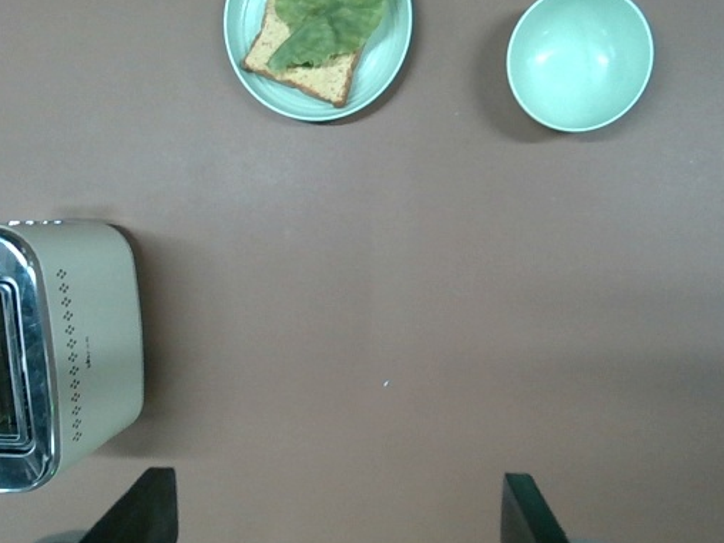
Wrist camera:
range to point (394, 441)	639 millimetres
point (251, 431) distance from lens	660 millimetres
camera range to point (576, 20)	548 millimetres
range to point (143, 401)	664 millimetres
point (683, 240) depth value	579 millimetres
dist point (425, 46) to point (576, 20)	152 millimetres
